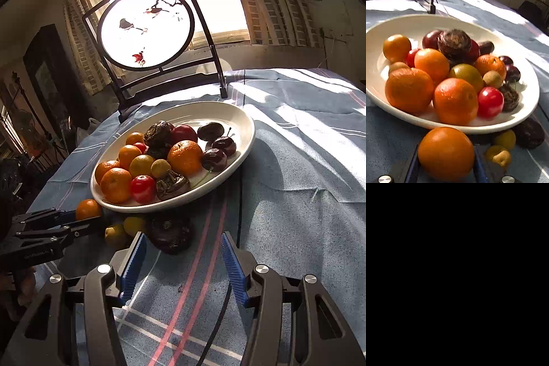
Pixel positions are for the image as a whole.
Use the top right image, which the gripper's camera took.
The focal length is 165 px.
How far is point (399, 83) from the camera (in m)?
0.132
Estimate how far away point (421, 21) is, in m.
0.269
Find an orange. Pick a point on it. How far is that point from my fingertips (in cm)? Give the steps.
Where the fingertips would meet: pixel (445, 151), depth ≈ 13.1 cm
Orange: pixel (446, 153), depth ≈ 9.7 cm
Ahead = object depth − fingertip depth = 9.7 − 13.1 = -3.4 cm
Right of the fingertips ≈ 0.1 cm
Down from the fingertips ≈ -0.7 cm
Total distance = √(ahead² + right² + down²) = √((-3.4)² + 0.1² + (-0.7)²) = 3.5 cm
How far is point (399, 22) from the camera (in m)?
0.246
